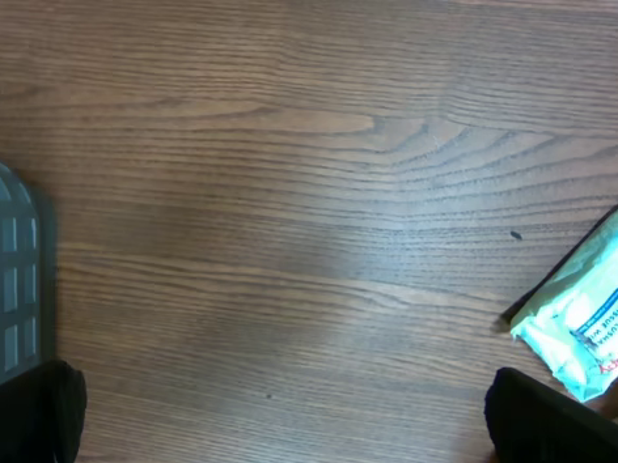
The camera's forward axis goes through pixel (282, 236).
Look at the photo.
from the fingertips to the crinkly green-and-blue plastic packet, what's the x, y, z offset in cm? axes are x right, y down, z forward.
[21.5, 1.3, 18.4]
